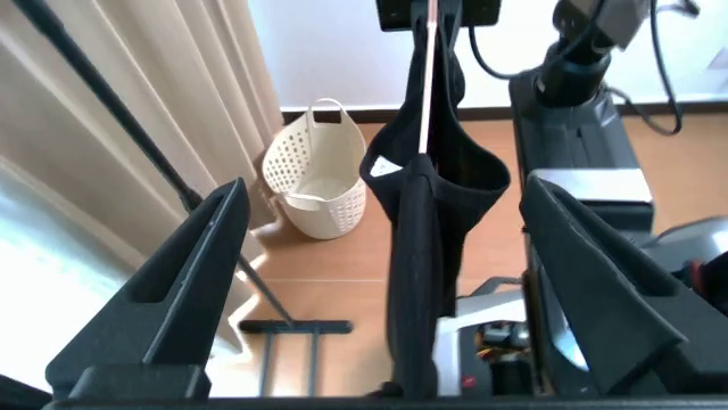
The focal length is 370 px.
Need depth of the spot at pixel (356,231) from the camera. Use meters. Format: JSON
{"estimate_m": 1.57}
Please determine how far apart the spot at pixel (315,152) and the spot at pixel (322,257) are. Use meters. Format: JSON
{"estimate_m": 0.44}
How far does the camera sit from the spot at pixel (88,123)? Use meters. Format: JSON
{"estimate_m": 0.61}
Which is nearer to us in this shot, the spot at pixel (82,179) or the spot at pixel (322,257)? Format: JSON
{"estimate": "spot at pixel (82,179)"}
